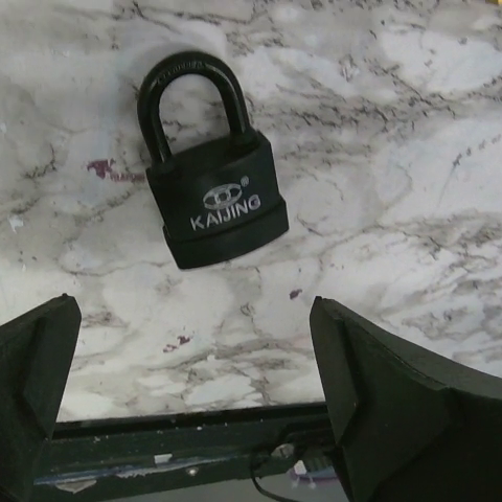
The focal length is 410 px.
From the tips of the fingers, how far is it to the padlock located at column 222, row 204? Answer: 4.8 cm
